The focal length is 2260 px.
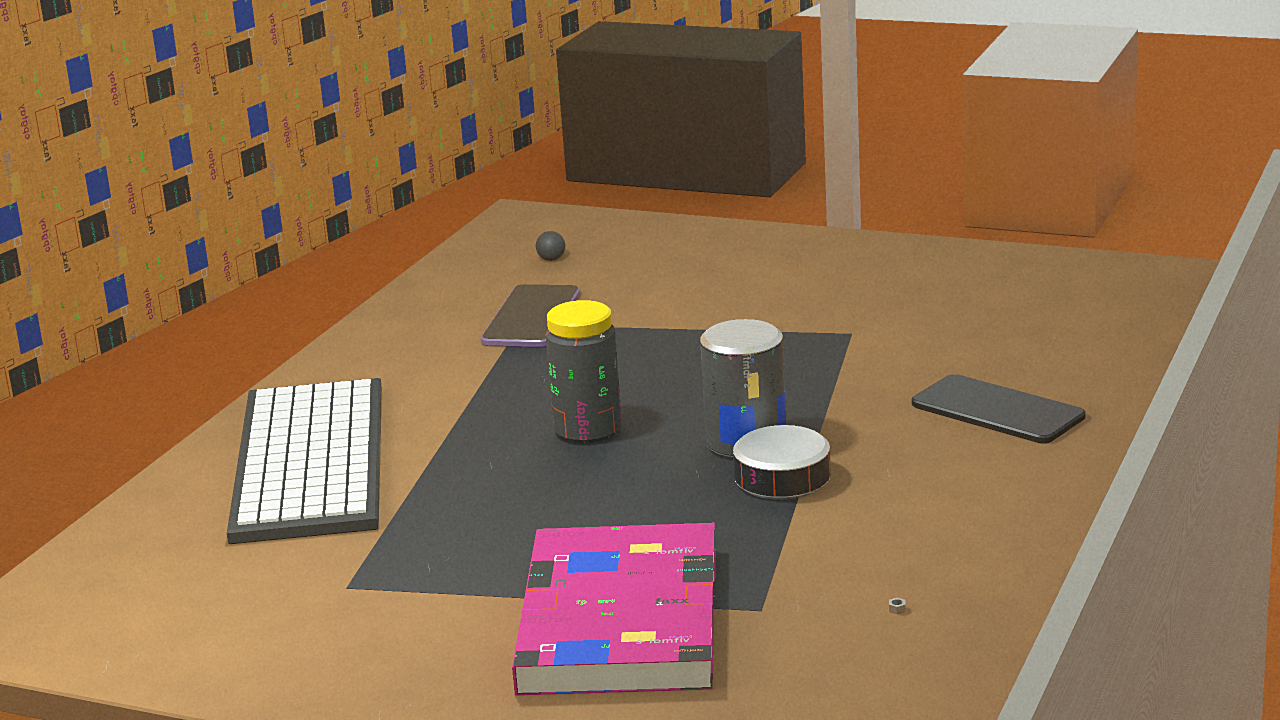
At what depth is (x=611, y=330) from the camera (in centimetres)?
207.4

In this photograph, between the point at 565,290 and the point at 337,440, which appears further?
the point at 565,290

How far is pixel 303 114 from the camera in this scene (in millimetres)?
5091

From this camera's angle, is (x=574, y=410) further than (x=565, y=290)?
No

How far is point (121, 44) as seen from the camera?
4.605 metres

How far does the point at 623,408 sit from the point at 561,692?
506 mm

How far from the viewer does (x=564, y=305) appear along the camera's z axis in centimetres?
208.9

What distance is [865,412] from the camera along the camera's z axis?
2.121m

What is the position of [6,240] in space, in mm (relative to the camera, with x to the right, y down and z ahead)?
(-1246, -235, 4449)

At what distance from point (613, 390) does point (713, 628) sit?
0.371 m

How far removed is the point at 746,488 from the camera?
1978 mm

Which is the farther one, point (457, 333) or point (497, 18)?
point (497, 18)

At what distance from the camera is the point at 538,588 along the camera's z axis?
1799mm

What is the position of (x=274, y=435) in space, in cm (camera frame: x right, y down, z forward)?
(-34.2, 7.1, 211.6)

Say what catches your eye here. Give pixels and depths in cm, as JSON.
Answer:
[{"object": "can", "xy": [782, 462], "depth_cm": 195.7}, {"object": "ball", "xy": [550, 245], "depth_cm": 251.5}]

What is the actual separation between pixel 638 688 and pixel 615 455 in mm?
404

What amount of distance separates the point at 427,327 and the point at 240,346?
2403 millimetres

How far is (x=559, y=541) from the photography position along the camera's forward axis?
6.134ft
